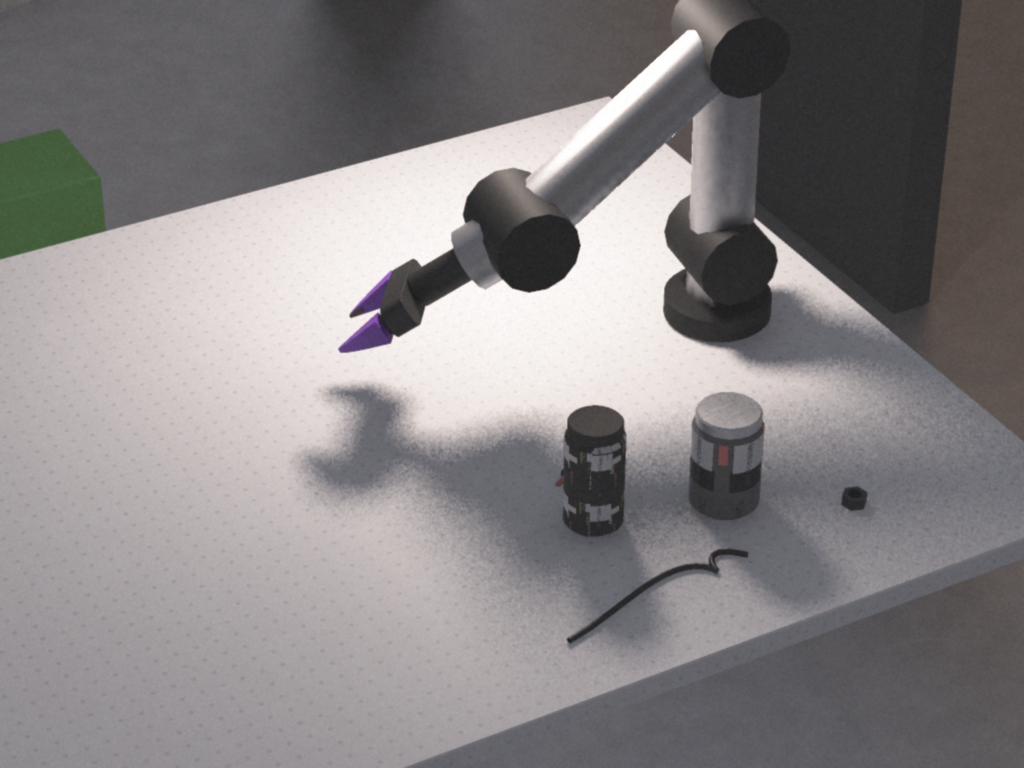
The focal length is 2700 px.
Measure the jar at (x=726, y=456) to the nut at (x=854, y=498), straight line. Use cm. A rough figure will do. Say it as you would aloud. seventeen centimetres
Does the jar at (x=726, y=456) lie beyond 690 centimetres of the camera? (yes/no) no
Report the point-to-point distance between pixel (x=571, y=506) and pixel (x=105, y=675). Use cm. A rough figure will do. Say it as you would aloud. fifty-three centimetres
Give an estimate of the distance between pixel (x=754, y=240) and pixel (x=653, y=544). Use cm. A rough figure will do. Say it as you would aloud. forty-five centimetres
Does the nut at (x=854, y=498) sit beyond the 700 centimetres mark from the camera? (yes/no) no
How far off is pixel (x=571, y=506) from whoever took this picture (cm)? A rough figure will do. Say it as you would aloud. two hundred ninety-two centimetres
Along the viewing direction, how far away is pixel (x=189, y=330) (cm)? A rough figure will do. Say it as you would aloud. three hundred twenty-seven centimetres
